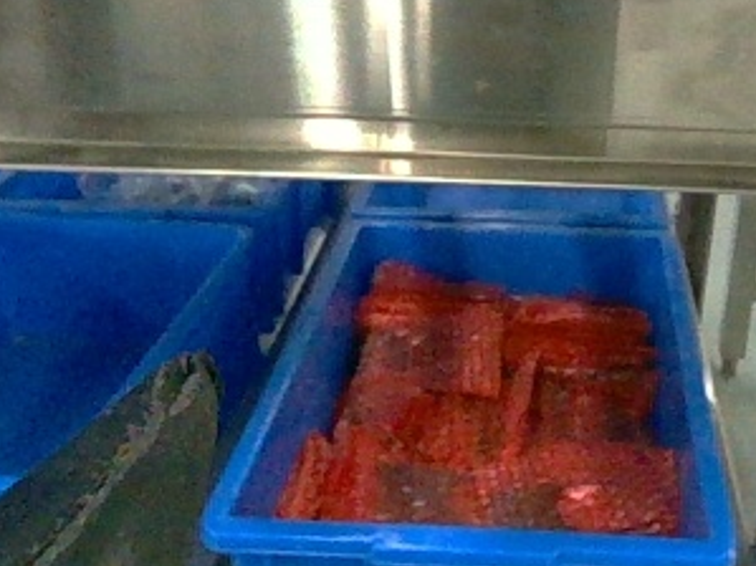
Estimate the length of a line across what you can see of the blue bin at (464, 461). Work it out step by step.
Actual size ≈ 34.6 cm
Edges: (236, 453), (722, 472)
Size in the image = √((722 − 236)² + (472 − 453)²) = 486 px
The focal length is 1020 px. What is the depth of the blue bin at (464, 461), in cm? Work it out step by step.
Distance = focal length × actual size / size in the image = 1020 × 34.6 / 486 = 72.6 cm
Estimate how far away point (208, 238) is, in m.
1.070
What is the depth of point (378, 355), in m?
0.978
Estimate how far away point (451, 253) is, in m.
1.083
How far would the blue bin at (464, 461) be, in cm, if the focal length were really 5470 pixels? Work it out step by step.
Distance = focal length × actual size / size in the image = 5470 × 34.6 / 486 = 389.4 cm
